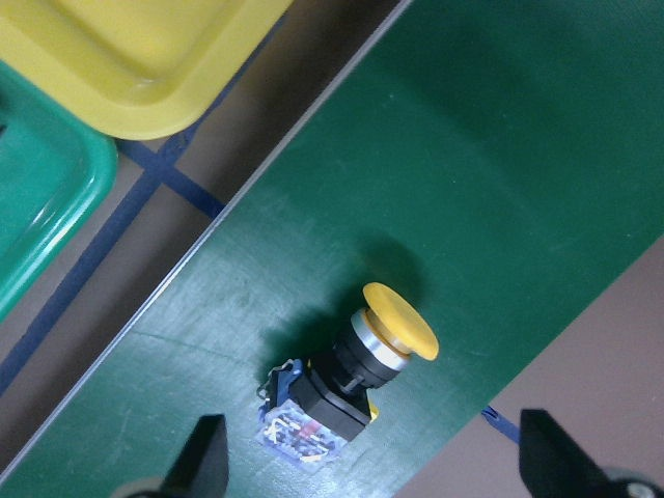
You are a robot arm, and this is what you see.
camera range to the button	0.19 meters
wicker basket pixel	not visible
